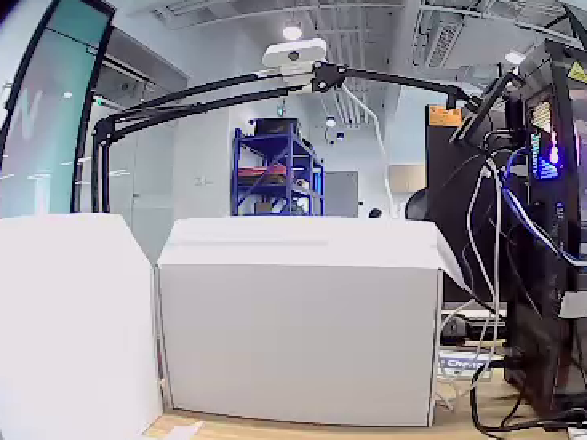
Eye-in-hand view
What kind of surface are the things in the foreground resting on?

A light wooden tabletop

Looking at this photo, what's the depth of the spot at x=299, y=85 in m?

0.54 m

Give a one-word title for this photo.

Workspace

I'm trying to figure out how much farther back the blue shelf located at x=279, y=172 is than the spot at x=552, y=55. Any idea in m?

3.86 m

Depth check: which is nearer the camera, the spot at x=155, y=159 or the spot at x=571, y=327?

the spot at x=571, y=327

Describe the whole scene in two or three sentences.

Large white boxes stand on a light wooden surface in an indoor workspace, with a black jointed arm holding a white device above them. On the right is dark equipment with lit parts and a tangle of cables. A blue shelving unit holding various items stands in the background, under a ceiling with exposed pipes.

